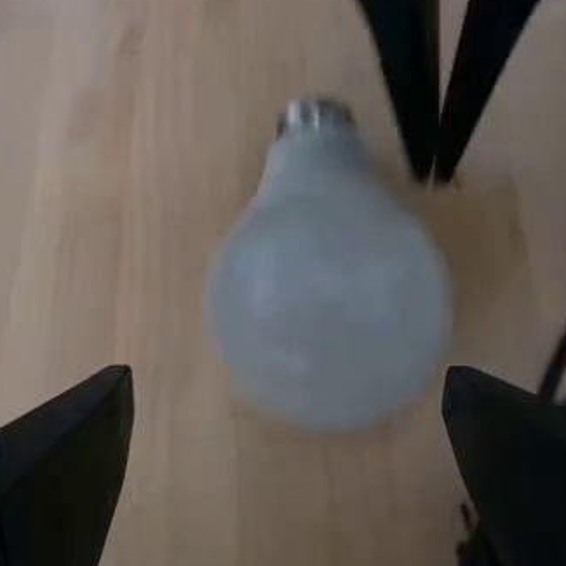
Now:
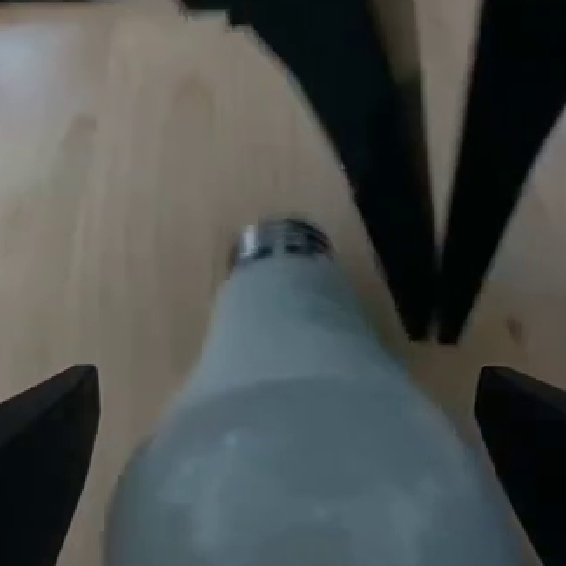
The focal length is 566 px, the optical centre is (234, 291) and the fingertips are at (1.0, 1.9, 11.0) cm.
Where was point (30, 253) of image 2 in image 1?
[99, 146]
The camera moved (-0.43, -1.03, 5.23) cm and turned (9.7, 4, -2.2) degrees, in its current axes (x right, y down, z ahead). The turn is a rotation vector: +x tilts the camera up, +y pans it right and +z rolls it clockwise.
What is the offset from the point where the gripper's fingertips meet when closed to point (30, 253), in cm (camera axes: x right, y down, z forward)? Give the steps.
Match in image 1: (99, 146)
Lens distortion: small
With the camera's turn undone = (99, 146) rotated by (-9.7, -4, 2.2) degrees = (65, 237)
Parallax in x = 65 − 30 = 35 px
Pixels from centre = 65 − 234 = -169 px
Depth = (focal length × move right − pixels from centre × move ahead) / parallax = (566 × (-0.43) − (-169) × 5.23) / 35 = (-243.38 − (-883.87)) / 35 = 640.49 / 35 = 18.3 cm
Right of the camera = (x − centre x) × depth / focal length = (30 − 234) × 18.3 / 566 = -6.6 cm
Down from the camera = (y − centre y) × depth / focal length = (253 − 291) × 18.3 / 566 = -1.2 cm
From the fingertips = (right, down, depth) − fingertips = (-6.6, -1.2, 18.3) − (1.0, 1.9, 11.0) = (-7.6, -3.1, 7.3) cm
Between the fingers? no
